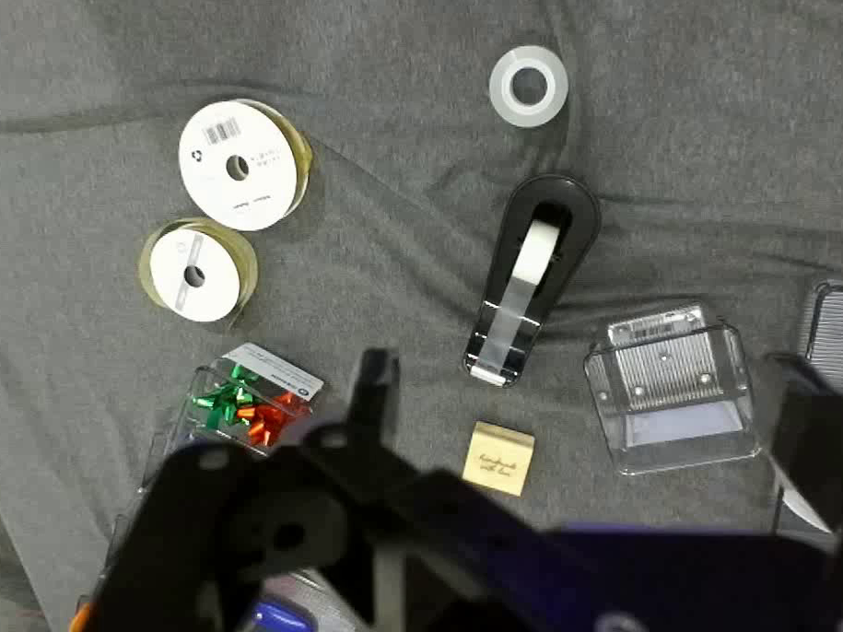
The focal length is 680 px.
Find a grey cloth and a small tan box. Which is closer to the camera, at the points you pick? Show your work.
Grey cloth: pixel (795, 131), depth: about 45.5 cm
Small tan box: pixel (497, 458), depth: about 57.2 cm
Depths: 45.5 < 57.2
Answer: grey cloth
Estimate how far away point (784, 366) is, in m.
0.15
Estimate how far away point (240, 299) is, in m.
0.58
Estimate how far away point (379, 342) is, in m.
0.58
